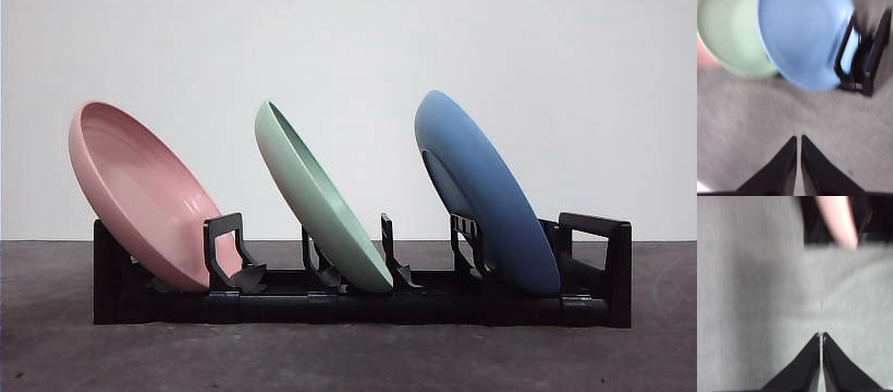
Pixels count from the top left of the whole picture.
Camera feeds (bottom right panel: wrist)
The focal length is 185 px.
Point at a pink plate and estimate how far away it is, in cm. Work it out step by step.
Position in the image: (836, 218)
Endpoints: (826, 225), (853, 218)
Size in the image = √((853 − 826)² + (225 − 218)²) = 28 px
Real size ≈ 3.3 cm
Depth = focal length × real size / size in the image = 185 × 3.3 / 28 = 21.8 cm
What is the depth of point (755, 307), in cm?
26.3
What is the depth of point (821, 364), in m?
0.27
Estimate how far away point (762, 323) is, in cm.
26.1
